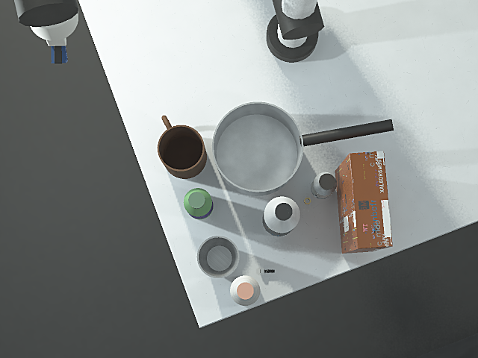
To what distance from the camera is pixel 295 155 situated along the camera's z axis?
5.367 ft

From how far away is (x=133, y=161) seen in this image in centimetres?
251.6

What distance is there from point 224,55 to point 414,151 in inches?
16.56

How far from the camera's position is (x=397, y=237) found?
5.311ft

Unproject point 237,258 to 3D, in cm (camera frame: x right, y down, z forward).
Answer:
(-0.3, 14.6, 153.6)

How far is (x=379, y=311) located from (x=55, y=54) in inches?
58.97

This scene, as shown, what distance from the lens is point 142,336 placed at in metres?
2.450

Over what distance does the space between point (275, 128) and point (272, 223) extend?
249 mm

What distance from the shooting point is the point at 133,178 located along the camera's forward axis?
2510mm

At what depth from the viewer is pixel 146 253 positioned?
8.141 feet

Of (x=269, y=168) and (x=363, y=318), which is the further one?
(x=363, y=318)

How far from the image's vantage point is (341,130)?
1537 mm

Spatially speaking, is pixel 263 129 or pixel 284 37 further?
pixel 263 129

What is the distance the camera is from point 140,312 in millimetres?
2459

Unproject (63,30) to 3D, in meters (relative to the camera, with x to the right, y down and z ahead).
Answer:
(-0.248, -0.211, 1.181)

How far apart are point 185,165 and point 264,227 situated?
0.654 ft

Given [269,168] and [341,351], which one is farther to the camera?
[341,351]
